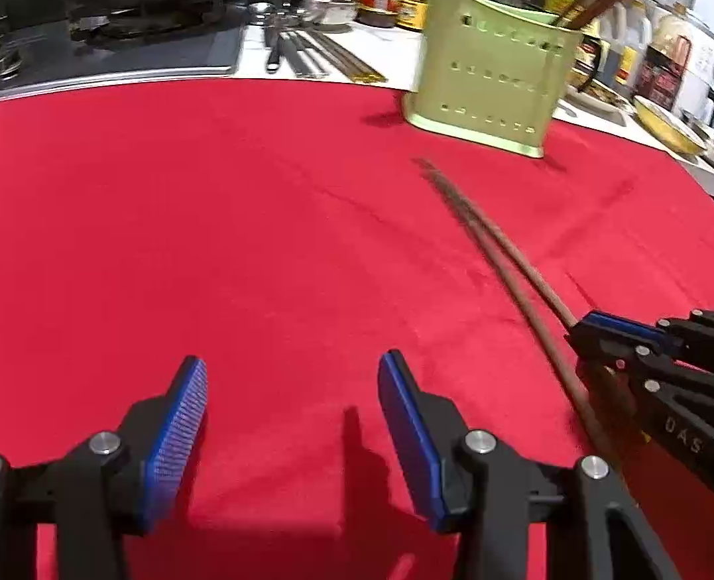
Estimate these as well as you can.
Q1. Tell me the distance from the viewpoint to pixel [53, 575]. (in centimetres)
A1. 8.6

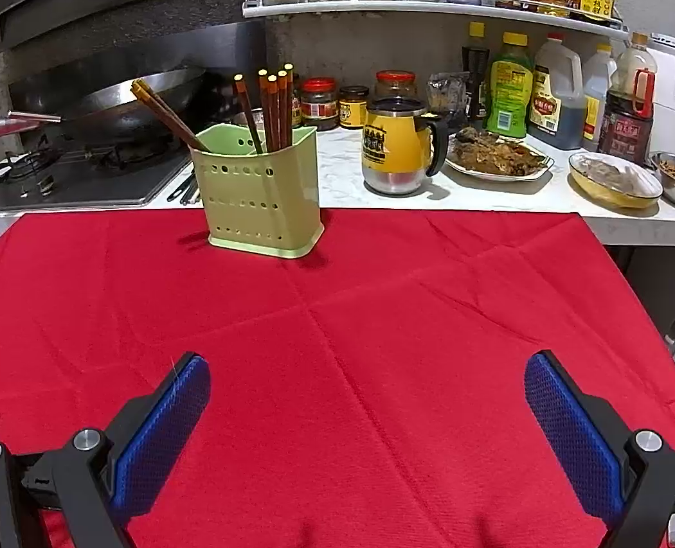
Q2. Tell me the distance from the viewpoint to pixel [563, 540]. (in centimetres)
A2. 19.0

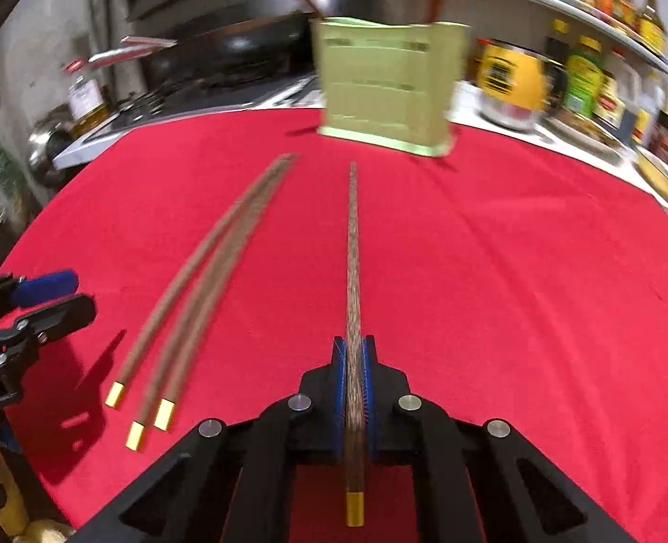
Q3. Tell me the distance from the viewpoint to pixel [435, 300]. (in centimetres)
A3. 14.8

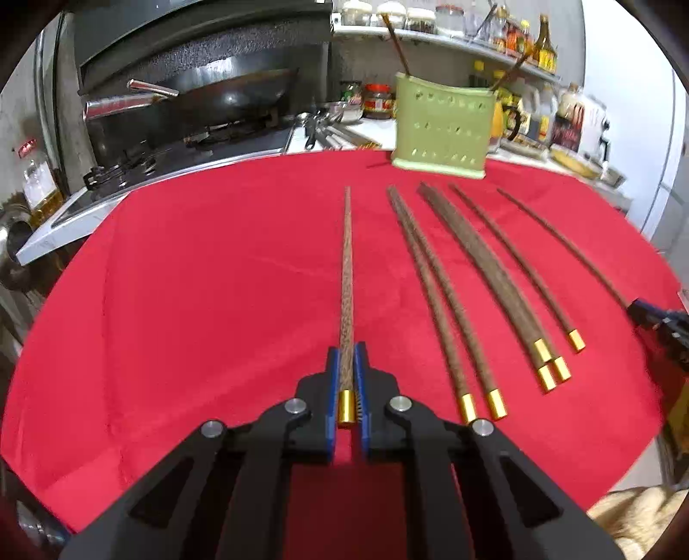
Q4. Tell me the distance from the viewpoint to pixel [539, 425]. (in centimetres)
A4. 10.0

